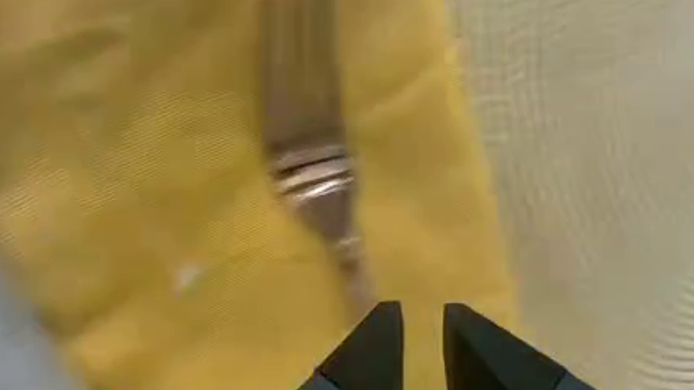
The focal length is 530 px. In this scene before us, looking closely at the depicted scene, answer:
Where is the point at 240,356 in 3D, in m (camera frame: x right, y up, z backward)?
(-0.024, -0.037, -0.121)

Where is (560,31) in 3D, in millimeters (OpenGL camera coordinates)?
(69, 53, -172)

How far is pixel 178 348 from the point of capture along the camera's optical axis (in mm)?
114

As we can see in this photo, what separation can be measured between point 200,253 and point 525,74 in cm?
11.4

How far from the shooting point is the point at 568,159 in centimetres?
18.1

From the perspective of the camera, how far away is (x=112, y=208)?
10.8 centimetres

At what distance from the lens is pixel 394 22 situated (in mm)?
134

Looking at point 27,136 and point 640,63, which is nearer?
point 27,136

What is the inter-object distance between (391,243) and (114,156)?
6.9 cm

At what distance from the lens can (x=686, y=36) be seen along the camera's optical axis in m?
0.20

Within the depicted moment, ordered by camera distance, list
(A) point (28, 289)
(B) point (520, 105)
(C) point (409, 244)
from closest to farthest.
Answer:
1. (A) point (28, 289)
2. (C) point (409, 244)
3. (B) point (520, 105)

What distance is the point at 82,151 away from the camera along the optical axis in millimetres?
106

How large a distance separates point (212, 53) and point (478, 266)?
0.09m

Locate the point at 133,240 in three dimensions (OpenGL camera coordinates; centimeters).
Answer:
(-4.3, -0.9, -11.0)

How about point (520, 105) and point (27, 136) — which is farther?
point (520, 105)

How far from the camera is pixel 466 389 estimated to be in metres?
0.08

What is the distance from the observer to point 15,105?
10.2 cm

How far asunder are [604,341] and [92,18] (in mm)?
203

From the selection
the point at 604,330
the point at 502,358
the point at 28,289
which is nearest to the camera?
the point at 502,358

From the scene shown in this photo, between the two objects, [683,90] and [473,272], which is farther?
[683,90]

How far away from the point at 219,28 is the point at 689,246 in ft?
0.69

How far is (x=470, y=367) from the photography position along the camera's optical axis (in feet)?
0.27

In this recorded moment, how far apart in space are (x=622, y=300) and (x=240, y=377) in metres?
0.16
